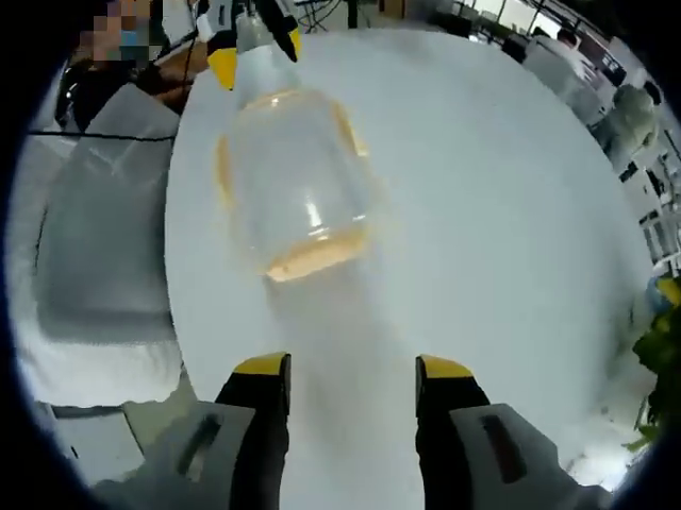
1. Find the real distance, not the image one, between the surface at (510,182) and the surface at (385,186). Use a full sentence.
The distance from the surface at (510,182) to the surface at (385,186) is 18.4 cm.
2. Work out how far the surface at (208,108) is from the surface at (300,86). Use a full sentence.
The direct distance between the surface at (208,108) and the surface at (300,86) works out to 18.6 cm.
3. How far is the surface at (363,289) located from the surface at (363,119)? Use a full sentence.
Taking depth into account, the surface at (363,289) and the surface at (363,119) are 22.5 cm apart.
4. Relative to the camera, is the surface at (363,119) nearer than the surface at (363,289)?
no
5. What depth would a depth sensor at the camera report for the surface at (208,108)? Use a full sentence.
Relative to the camera, the surface at (208,108) sits at a depth of 29.5 cm.
